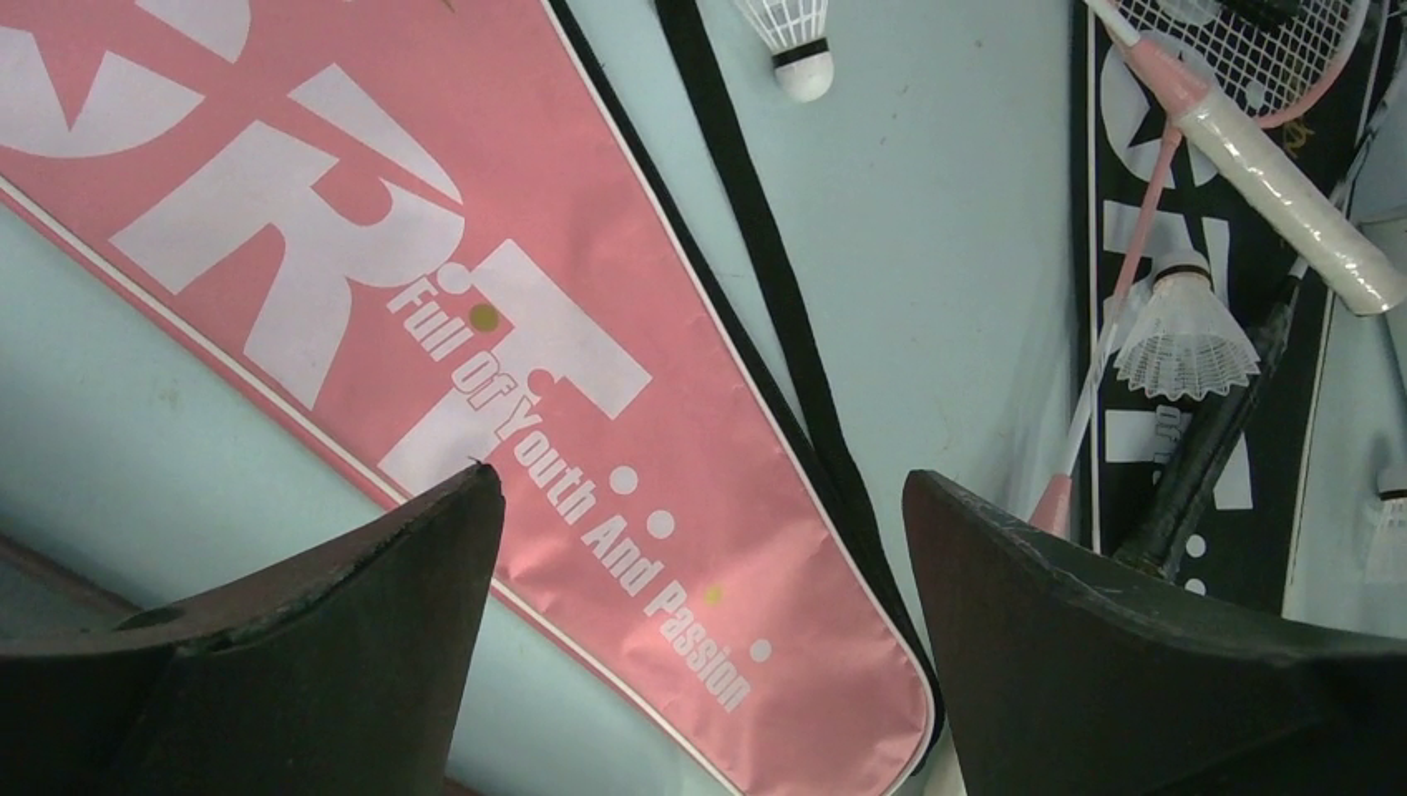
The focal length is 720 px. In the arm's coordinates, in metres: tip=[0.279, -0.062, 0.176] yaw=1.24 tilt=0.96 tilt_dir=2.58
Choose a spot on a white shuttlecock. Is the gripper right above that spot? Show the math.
White shuttlecock: at (1188, 355)
Spot straight below the gripper: (585, 458)
Error right in the picture ≈ 0.334 m
Error up in the picture ≈ 0.051 m
Picture right, in the arm's axes = (cos(yaw), sin(yaw)) = (cos(1.24), sin(1.24)) = (0.325, 0.946)
Picture up, in the arm's axes = (-sin(yaw), cos(yaw)) = (-0.946, 0.325)
Move = error right * picture right + error up * picture up = 0.334 * (0.325, 0.946) + 0.051 * (-0.946, 0.325) = (0.060, 0.333) m
New position = tip + move = (0.279, -0.062) + (0.060, 0.333) = (0.339, 0.271) m
Distance to move = sqrt(0.060^2 + 0.333^2) = 0.338 m
Lined up (within 0.02 m)? 0.338 >= 0.02, so no
